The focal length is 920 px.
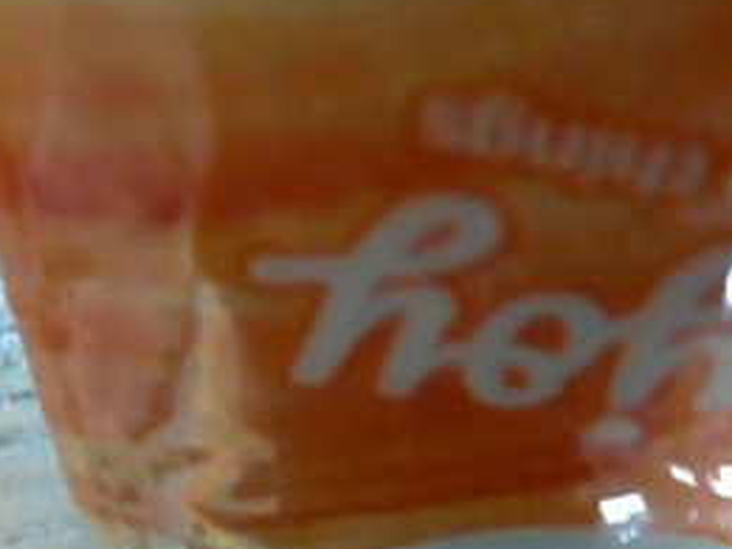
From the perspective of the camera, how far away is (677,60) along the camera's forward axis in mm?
53

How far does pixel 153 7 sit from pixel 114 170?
0.011 metres

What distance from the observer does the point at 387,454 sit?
0.209ft

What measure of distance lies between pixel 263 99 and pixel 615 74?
2.0cm

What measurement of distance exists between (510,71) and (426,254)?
0.012 m

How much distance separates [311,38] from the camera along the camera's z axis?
0.169 ft

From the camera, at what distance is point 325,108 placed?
0.053 metres

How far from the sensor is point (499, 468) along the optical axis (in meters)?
0.064

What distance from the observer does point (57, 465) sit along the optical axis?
0.293ft

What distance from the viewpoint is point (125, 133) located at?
0.183 feet

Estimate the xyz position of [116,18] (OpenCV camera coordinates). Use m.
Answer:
(-0.013, -0.014, 0.052)

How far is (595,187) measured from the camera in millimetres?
55

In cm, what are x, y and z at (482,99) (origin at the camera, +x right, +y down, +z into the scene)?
(0.7, -1.0, 5.3)

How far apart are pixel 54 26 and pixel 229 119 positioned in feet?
0.035

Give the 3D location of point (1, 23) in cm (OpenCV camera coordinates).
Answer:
(-2.0, -1.4, 5.4)

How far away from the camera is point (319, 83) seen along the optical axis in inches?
2.07
